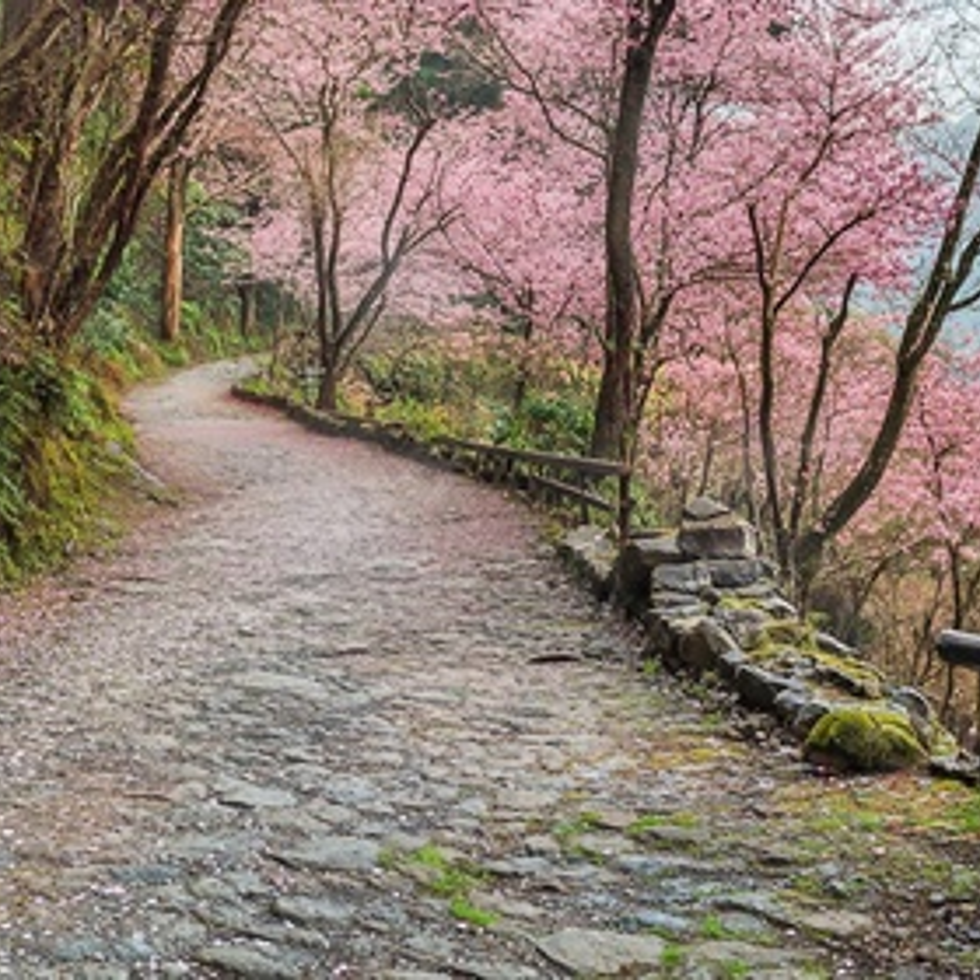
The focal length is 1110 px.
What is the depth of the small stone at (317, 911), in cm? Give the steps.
Endpoints: (270, 905), (352, 917)
Real size ≈ 28.5 cm
Size in pixels = sqrt((352 - 270)^2 + (917 - 905)^2) = 83 px
Depth = focal length * real size / size in pixels = 1110 * 28.5 / 83 = 381.1 cm
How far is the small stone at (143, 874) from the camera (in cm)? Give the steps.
Endpoints: (114, 874), (179, 874)
Real size ≈ 23.3 cm
Size in pixels = 179 - 114 = 65 px
Depth = focal length * real size / size in pixels = 1110 * 23.3 / 65 = 397.9 cm
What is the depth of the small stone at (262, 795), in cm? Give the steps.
Endpoints: (222, 793), (296, 802)
Real size ≈ 32.5 cm
Size in pixels = sqrt((296 - 222)^2 + (802 - 793)^2) = 75 px
Depth = focal length * real size / size in pixels = 1110 * 32.5 / 75 = 481.0 cm
